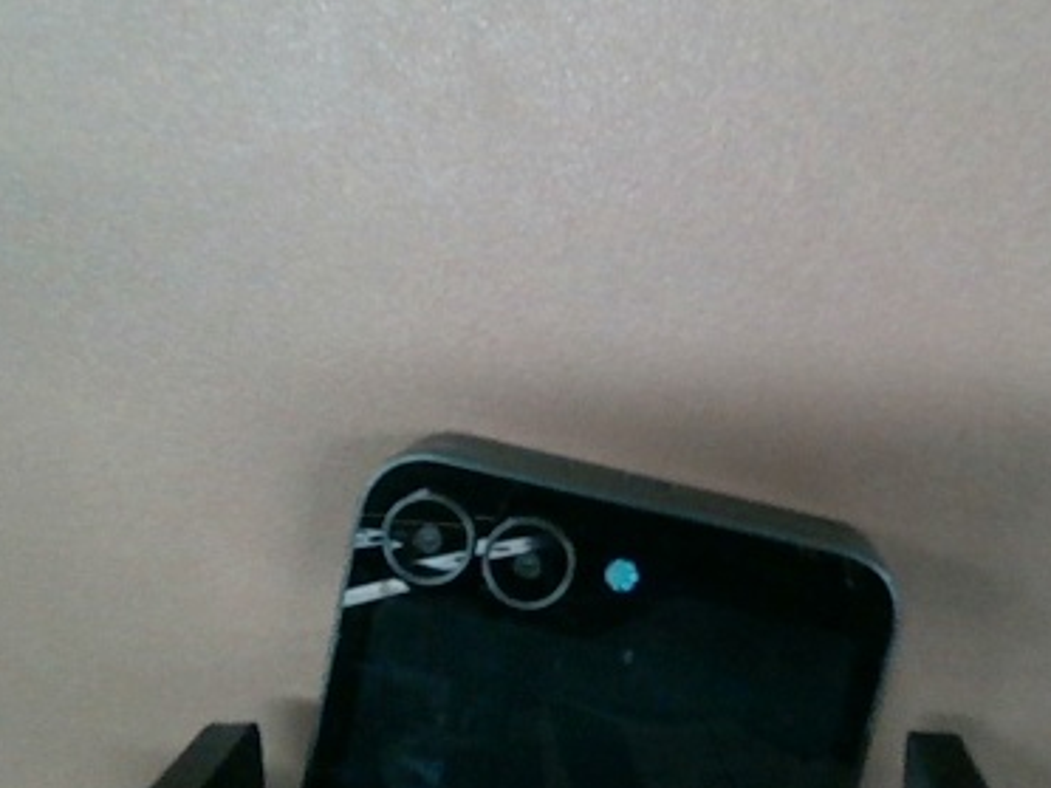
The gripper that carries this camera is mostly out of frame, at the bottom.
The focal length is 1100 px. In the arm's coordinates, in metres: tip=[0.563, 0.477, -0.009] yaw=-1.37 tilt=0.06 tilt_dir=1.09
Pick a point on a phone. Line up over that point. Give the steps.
Phone: at (586, 763)
Where the gripper would land: (593, 757)
Gap right in the image ~ 0.002 m
Gap up in the image ~ 0.009 m
Image right, in the arm's axes = (cos(yaw), sin(yaw)) = (cos(-1.37), sin(-1.37)) = (0.199, -0.980)
Image up, in the arm's axes = (-sin(yaw), cos(yaw)) = (0.980, 0.199)
Move = gap right * image right + gap up * image up = 0.002 * (0.199, -0.980) + 0.009 * (0.980, 0.199) = (0.009, 0.000) m
Goal = tip + move = (0.563, 0.477) + (0.009, 0.000) = (0.572, 0.477) m
Distance to move = sqrt(0.009**2 + 0.000**2) = 0.009 m
Lined up before moving (within 0.02 m)? 0.009 < 0.02, so yes
